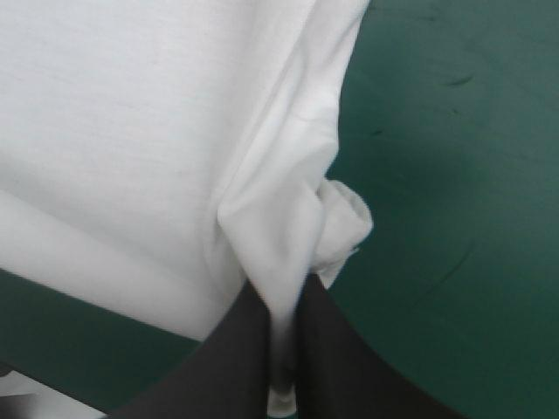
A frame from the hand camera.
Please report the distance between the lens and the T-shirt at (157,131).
6.4 inches or so.
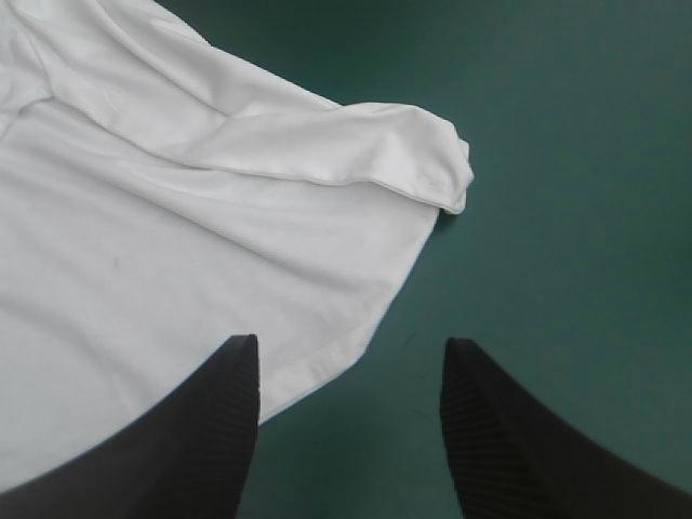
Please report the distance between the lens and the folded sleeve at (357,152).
14.9 inches or so.
